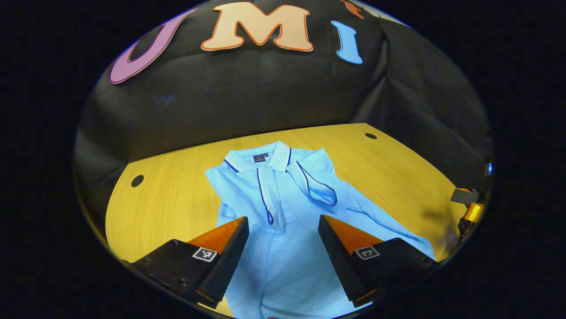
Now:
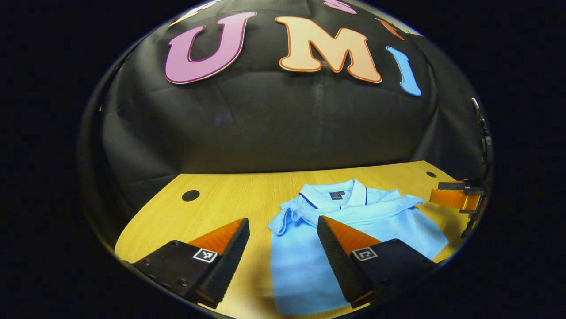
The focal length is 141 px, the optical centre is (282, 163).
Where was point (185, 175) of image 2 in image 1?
[132, 163]
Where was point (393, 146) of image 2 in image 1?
[326, 109]
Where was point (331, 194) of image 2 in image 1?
[255, 157]
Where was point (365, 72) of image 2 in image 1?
[294, 43]
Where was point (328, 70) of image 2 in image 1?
[251, 44]
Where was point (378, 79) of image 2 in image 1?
[309, 48]
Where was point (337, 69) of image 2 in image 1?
[260, 42]
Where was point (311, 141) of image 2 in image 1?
[233, 110]
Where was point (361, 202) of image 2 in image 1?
[283, 163]
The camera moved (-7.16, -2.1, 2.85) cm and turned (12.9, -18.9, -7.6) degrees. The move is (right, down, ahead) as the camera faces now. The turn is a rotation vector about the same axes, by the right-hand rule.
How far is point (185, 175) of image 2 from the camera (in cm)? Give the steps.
In image 1: (132, 163)
Lens distortion: too large to triangulate
Depth by eye ≈ 40.0 cm
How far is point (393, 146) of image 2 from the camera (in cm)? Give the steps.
In image 1: (326, 109)
Lens distortion: too large to triangulate
Depth by eye ≈ 40.5 cm
